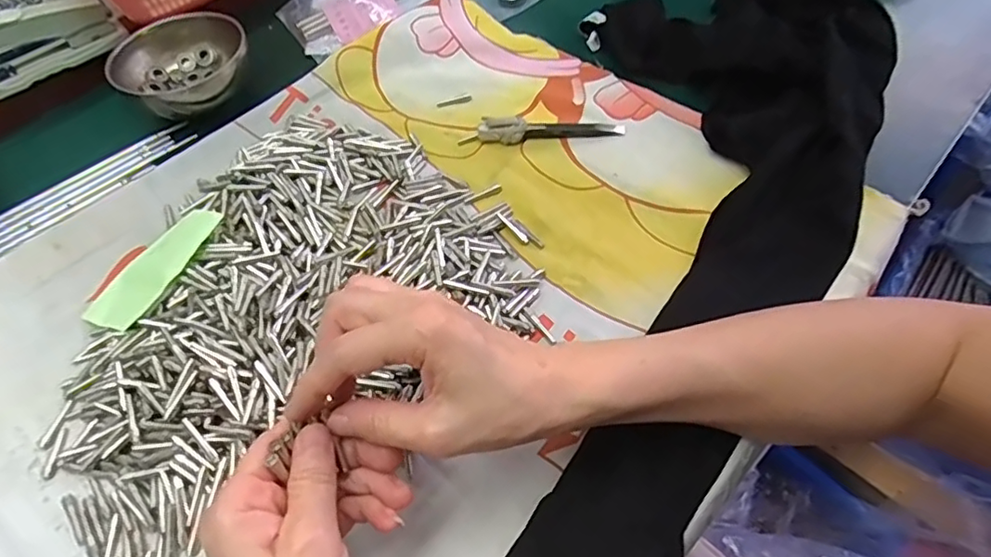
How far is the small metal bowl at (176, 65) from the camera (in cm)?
48.4
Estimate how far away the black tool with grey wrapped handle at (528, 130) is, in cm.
44.2
